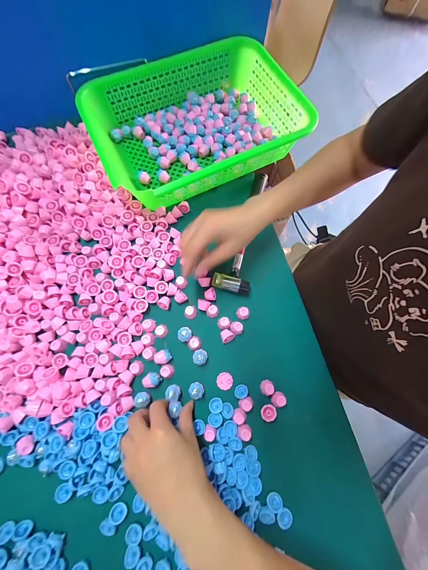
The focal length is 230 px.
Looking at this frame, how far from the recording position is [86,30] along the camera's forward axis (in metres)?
0.384

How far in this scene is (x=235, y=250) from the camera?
29.6 cm

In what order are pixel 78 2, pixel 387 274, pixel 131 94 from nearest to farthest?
1. pixel 387 274
2. pixel 78 2
3. pixel 131 94

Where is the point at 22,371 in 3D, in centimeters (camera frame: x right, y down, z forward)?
(-26.2, 11.8, 31.3)

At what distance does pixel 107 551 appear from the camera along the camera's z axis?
0.918 ft

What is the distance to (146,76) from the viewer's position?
0.412 meters

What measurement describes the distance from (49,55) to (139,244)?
0.437m

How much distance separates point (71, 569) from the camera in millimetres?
271

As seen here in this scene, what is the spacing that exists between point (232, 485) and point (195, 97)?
66.7cm

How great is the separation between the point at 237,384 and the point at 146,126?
1.649ft

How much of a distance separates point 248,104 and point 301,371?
21.19 inches

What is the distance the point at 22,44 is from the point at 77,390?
63.5 centimetres

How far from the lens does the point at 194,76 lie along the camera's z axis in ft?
1.468

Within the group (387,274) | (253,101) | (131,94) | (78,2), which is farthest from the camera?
(253,101)

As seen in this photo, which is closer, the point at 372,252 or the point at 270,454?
the point at 372,252

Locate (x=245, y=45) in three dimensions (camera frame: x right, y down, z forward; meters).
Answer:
(0.063, -0.487, 0.457)

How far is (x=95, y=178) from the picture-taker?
15.55 inches

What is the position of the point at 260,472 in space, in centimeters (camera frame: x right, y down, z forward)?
(6.1, 24.9, 30.2)

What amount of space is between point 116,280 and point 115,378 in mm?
146

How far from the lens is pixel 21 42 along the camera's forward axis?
1.395ft

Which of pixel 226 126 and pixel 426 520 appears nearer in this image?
pixel 226 126

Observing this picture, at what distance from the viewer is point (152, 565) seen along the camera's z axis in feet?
0.899
